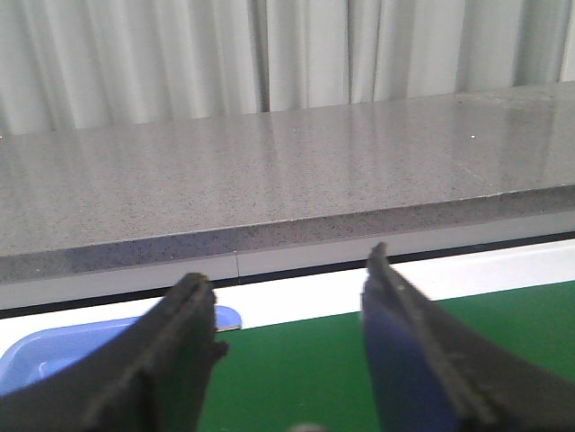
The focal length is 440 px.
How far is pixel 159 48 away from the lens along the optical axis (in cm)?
112.2

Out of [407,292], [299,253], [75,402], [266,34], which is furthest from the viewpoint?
[266,34]

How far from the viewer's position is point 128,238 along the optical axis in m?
0.581

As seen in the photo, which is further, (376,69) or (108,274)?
(376,69)

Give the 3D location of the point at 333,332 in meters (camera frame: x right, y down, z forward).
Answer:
(0.044, 0.133, 0.430)

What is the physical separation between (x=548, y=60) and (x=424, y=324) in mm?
1408

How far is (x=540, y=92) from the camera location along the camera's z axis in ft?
3.790

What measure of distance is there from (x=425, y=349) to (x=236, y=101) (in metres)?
1.155

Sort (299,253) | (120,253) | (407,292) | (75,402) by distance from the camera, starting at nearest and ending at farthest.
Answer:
(75,402), (407,292), (120,253), (299,253)

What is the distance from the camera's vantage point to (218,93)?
1.189 metres

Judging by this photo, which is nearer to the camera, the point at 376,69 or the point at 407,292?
the point at 407,292

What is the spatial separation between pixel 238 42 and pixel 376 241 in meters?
0.705

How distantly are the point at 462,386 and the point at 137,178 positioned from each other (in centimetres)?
77.9

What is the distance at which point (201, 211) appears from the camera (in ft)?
2.117

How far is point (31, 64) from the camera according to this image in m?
1.087

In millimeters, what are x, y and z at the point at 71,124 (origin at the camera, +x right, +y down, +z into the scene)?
(-564, -185, 1155)

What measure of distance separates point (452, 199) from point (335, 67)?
2.156 ft

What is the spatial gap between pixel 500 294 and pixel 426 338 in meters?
0.427

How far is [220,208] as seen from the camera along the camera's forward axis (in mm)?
648

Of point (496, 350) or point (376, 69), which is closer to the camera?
point (496, 350)

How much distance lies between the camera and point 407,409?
89mm

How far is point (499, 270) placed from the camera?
61.4 cm

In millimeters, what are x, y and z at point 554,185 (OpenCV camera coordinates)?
(376, -14, 628)
